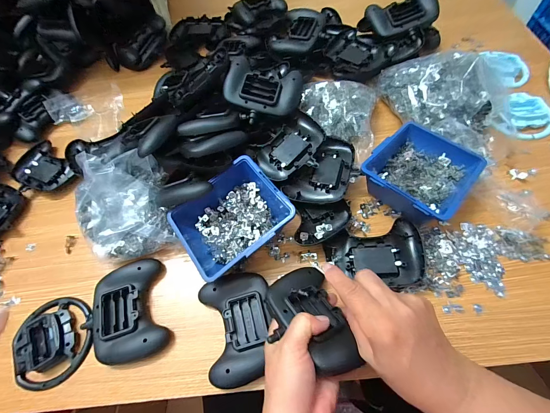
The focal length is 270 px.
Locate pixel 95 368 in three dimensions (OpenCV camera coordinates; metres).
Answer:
(-0.219, 0.198, 0.331)

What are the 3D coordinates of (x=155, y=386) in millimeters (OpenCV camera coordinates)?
(-138, 208, 314)

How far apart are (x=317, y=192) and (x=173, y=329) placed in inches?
10.36

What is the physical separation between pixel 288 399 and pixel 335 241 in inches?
7.93

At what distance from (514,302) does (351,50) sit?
473mm

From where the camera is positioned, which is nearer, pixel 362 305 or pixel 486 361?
pixel 362 305

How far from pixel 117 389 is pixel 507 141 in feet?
2.099

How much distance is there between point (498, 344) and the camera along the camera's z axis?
308 millimetres

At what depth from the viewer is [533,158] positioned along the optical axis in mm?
417

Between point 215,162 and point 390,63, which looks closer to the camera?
point 215,162

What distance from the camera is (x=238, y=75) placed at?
422 mm

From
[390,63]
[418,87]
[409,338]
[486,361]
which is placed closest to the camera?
[409,338]

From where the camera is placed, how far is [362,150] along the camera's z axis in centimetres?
40.5

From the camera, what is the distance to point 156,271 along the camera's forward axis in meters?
0.376

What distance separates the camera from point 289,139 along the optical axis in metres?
0.415

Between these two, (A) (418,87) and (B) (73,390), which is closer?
(B) (73,390)

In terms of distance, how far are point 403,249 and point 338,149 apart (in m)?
0.172

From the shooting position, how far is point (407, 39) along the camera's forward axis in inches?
19.61

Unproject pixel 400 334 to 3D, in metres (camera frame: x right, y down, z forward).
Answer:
(0.097, 0.099, 0.208)

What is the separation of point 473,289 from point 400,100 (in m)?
0.291

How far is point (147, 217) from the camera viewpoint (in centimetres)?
37.6

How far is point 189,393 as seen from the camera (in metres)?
0.303

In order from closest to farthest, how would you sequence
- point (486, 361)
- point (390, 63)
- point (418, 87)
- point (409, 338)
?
point (409, 338), point (486, 361), point (418, 87), point (390, 63)
